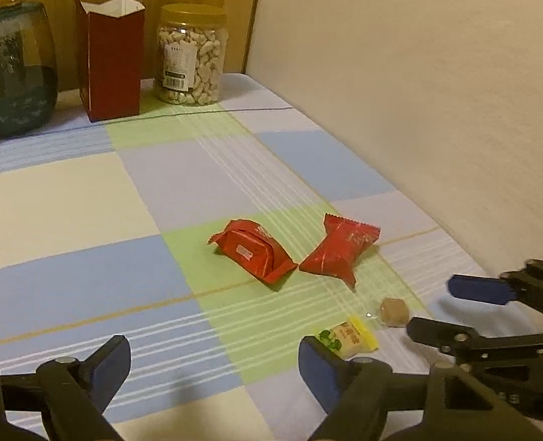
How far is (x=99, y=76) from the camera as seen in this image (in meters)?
0.39

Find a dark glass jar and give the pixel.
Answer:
(9, 70)

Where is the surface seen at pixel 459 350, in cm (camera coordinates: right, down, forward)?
(11.3, 7.2, 19.1)

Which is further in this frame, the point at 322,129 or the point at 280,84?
the point at 280,84

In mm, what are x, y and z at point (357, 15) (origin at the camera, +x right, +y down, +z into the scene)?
(120, -267, 430)

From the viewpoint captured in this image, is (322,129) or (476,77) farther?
(322,129)

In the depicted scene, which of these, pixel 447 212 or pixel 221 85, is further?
pixel 221 85

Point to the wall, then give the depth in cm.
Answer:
(451,110), 36.4 cm

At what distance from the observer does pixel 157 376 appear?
0.20m

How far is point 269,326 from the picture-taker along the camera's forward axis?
252 mm

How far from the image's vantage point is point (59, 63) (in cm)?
45.1

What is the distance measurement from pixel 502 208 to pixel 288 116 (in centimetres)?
32.5

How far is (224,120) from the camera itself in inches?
19.17

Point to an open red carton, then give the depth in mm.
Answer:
(111, 62), 388 mm

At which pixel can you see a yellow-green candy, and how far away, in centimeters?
(346, 338), 24.4 centimeters

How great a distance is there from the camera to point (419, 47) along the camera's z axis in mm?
373

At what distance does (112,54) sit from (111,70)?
0.02m

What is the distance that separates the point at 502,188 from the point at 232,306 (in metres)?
0.29

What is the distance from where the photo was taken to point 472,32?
1.027 feet

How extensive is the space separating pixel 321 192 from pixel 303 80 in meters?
0.24

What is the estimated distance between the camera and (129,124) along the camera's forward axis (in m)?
0.43
